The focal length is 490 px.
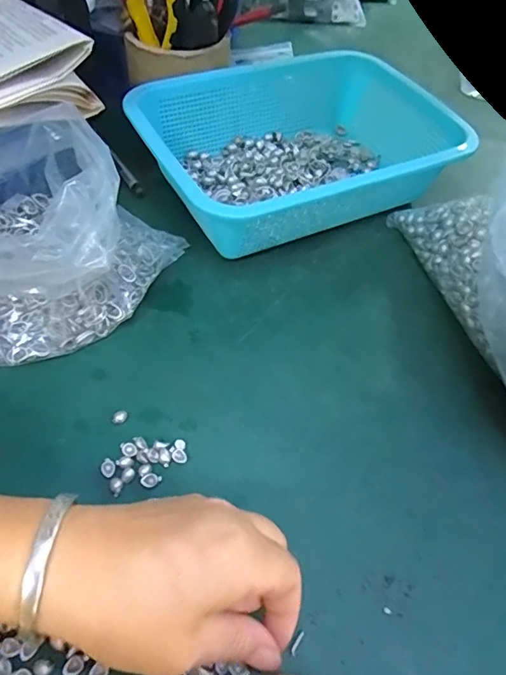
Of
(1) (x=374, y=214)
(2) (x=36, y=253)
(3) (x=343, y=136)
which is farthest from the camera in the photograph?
(3) (x=343, y=136)

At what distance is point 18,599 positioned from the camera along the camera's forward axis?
0.181 meters

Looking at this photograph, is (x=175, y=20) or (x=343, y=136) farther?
(x=343, y=136)

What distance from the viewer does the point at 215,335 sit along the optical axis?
1.177 feet

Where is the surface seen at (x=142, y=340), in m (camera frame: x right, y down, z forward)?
(-0.079, 0.002, 0.353)

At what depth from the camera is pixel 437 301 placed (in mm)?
395

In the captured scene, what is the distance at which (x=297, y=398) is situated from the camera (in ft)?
1.093

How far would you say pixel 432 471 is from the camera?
30.9 centimetres

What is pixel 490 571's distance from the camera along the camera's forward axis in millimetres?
274

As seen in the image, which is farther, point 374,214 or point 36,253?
point 374,214

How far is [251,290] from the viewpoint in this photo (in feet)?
1.280

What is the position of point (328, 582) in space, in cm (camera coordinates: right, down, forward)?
(4.1, 13.1, 26.5)

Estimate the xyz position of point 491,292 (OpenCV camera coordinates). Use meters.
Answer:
(0.162, -0.031, 0.335)

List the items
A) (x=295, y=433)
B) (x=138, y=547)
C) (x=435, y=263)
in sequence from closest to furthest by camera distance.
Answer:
(x=138, y=547) → (x=295, y=433) → (x=435, y=263)

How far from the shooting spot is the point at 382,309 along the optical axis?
38.6cm

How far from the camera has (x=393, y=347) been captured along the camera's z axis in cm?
36.3

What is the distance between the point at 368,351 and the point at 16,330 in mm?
245

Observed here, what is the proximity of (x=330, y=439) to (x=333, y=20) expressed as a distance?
2.104 feet

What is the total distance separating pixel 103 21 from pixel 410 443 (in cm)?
52.5

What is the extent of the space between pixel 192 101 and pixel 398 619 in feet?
1.386

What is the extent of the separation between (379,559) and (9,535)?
191 millimetres

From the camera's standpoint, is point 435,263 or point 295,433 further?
point 435,263

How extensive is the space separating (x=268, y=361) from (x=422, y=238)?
0.174 m
